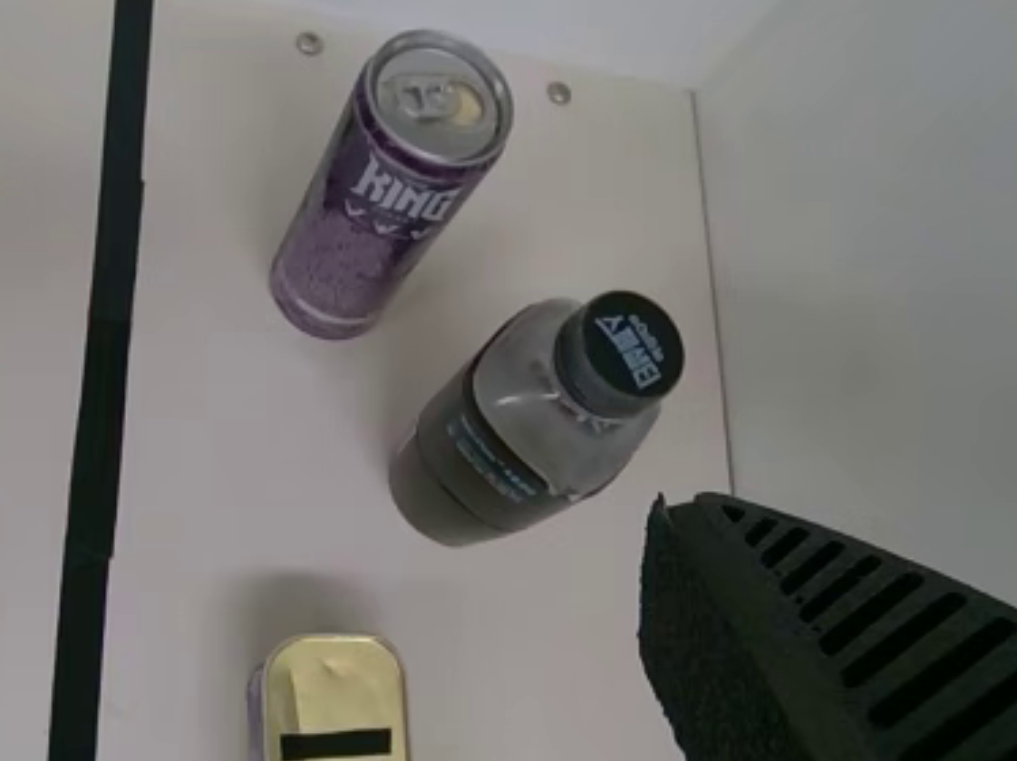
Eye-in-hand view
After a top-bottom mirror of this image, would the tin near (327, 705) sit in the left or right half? left
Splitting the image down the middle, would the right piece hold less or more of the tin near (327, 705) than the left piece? less
